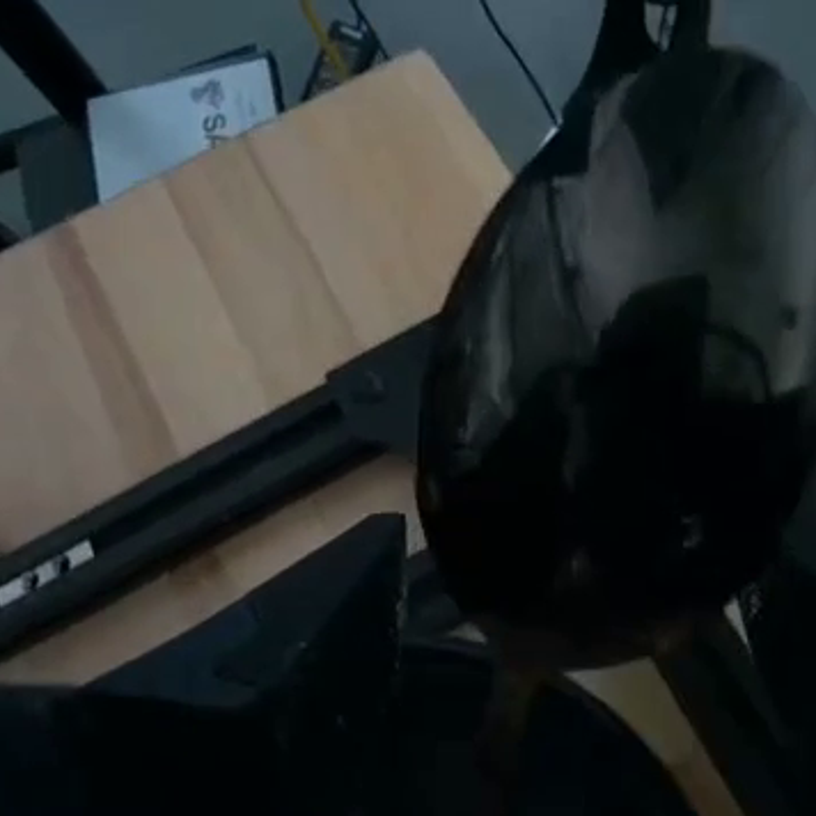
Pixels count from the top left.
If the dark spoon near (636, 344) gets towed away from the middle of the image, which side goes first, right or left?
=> right
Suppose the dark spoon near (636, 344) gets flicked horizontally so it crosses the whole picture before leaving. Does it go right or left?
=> left
